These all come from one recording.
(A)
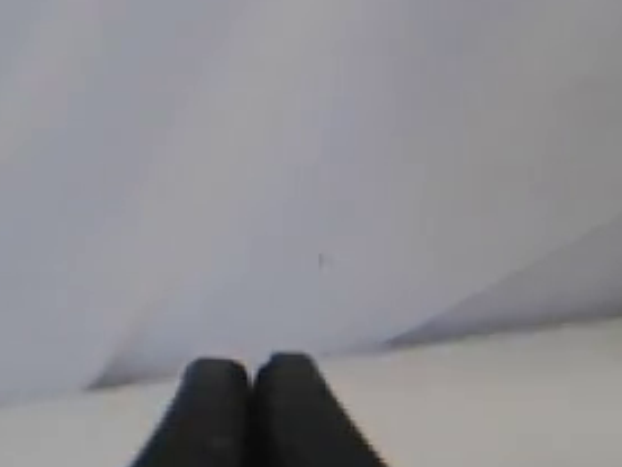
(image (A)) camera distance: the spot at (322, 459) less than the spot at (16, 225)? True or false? True
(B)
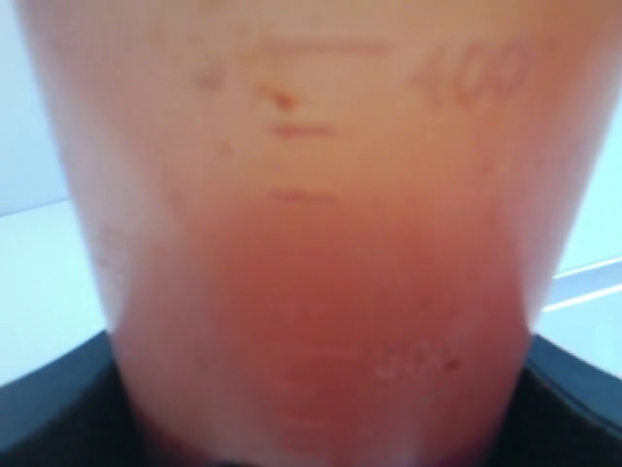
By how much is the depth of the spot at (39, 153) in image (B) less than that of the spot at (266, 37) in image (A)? 258 mm
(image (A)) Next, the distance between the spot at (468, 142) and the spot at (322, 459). 598 mm
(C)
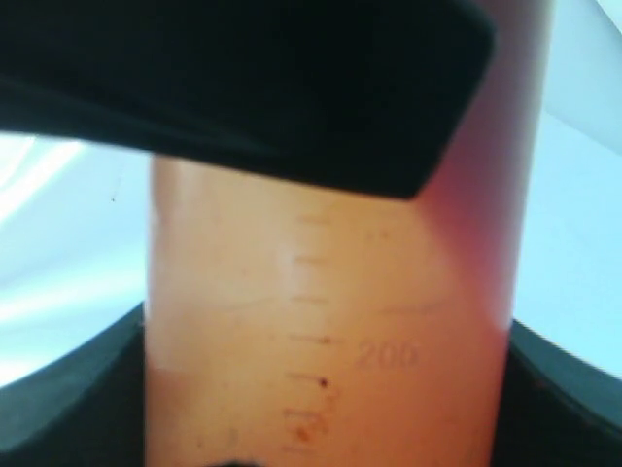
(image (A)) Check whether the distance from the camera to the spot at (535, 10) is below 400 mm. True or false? False
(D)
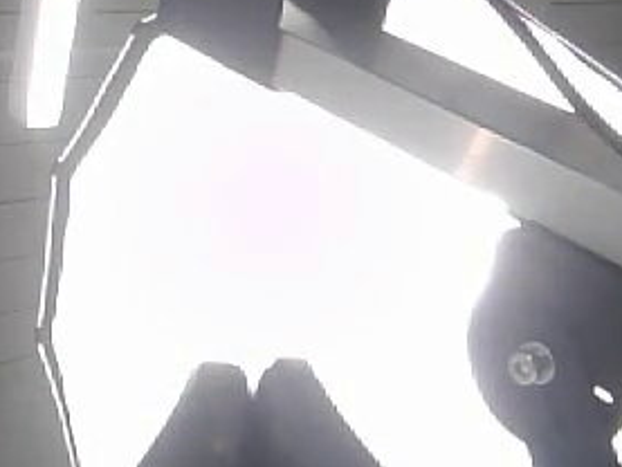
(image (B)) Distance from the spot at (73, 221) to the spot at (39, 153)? 61 mm
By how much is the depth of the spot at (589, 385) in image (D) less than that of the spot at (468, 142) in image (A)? 411 mm
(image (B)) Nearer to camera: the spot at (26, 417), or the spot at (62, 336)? The spot at (26, 417)
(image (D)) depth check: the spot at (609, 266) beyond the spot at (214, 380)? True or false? True
